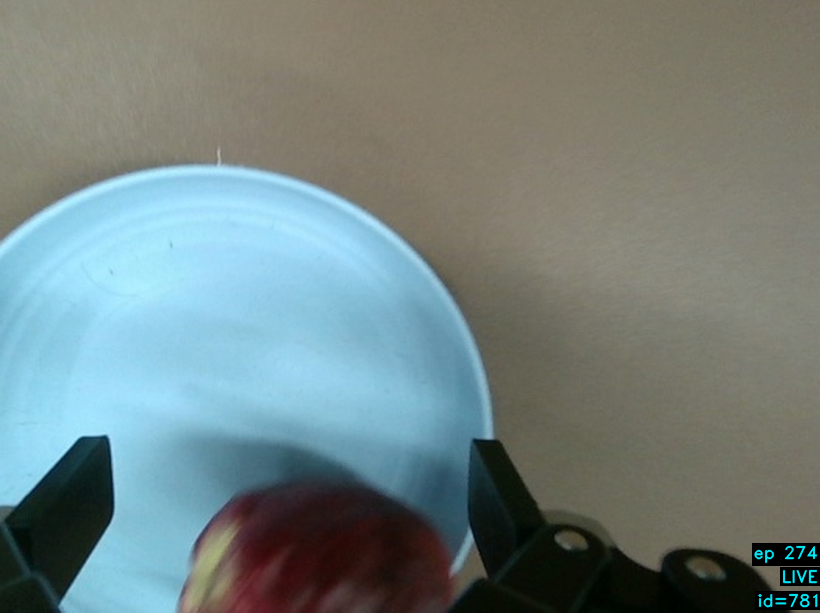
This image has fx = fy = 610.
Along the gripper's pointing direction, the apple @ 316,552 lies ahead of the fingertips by 0.013 meters.
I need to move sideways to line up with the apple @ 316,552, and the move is 0.007 meters to the right.
